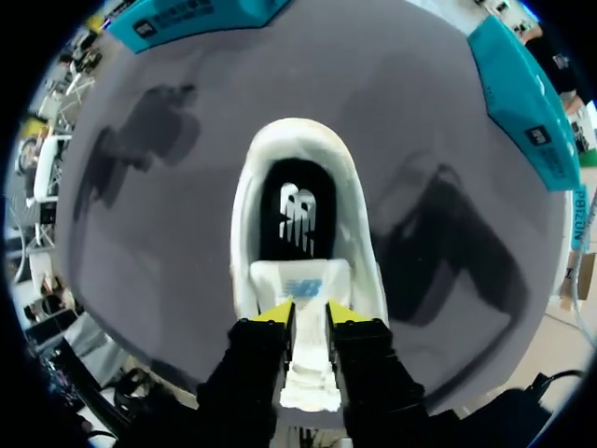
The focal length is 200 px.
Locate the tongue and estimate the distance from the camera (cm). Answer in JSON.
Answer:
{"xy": [300, 280], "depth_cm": 11.3}

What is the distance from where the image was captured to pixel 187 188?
7.55 inches

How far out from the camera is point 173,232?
0.195 meters

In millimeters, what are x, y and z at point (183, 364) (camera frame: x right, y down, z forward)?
(-206, 217, 208)

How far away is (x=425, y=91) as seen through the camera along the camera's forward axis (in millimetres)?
191

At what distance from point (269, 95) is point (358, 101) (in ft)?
0.344

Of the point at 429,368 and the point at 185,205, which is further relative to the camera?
the point at 429,368

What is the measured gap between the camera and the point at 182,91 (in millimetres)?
180

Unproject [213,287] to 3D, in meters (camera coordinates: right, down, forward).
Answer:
(-0.115, 0.068, 0.201)

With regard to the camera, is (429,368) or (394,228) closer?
(394,228)

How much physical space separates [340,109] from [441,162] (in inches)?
5.62

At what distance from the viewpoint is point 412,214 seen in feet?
0.667

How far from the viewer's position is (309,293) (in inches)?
4.46

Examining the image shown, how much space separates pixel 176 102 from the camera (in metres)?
0.181

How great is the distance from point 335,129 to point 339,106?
3.1 centimetres

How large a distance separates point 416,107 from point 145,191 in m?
0.373

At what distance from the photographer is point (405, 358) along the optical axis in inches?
8.60
